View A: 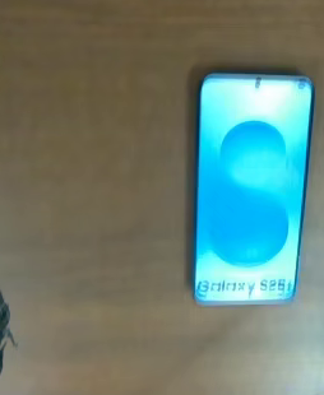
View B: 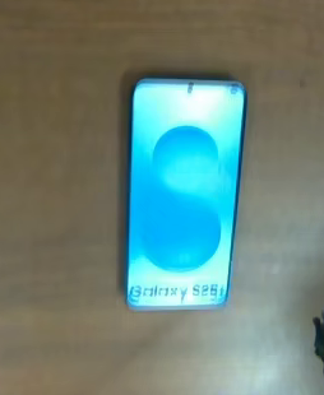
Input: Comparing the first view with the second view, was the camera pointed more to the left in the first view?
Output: yes
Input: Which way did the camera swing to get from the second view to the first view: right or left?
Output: left
